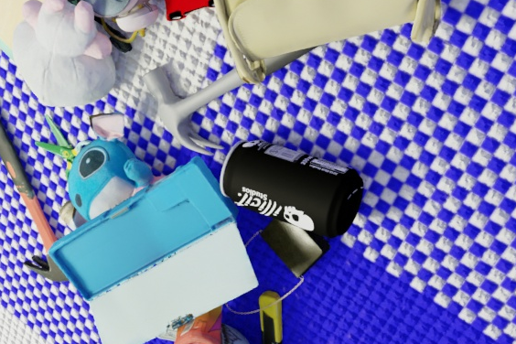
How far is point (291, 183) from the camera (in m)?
0.909
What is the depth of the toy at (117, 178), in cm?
109.0
